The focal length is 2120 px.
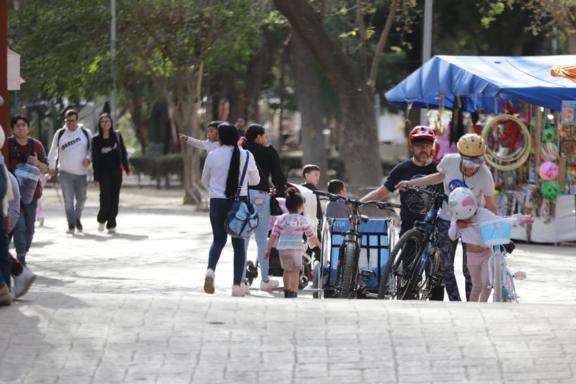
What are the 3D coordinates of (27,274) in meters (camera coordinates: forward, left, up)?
(14.68, 1.80, -0.57)

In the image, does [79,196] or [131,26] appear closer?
[79,196]

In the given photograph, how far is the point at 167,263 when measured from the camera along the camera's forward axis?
81.3 ft

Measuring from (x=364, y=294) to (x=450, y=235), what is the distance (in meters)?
1.45

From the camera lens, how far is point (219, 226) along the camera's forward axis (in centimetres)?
1883

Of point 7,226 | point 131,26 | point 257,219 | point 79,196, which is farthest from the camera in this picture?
point 131,26

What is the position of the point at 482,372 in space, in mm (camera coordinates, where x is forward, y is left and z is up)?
(11875, -1089, -1007)

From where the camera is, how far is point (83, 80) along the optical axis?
47562 millimetres

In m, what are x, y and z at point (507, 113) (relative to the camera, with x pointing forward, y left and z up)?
(31.94, -3.30, 1.17)

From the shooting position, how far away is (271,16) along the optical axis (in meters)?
45.5

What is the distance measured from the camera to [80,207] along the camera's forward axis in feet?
103

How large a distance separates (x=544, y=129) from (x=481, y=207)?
14.5m

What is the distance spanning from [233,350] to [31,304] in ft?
7.50

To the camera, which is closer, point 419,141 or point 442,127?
point 419,141

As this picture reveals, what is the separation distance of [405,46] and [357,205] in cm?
4282

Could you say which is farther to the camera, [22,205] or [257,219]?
[22,205]

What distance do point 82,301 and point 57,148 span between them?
674 inches

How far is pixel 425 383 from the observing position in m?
11.7

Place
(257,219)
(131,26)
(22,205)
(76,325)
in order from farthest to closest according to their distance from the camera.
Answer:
(131,26)
(22,205)
(257,219)
(76,325)

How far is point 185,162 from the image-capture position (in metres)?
46.7

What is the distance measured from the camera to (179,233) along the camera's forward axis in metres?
32.5

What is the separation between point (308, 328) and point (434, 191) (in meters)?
5.42

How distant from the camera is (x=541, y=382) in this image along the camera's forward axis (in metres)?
11.7
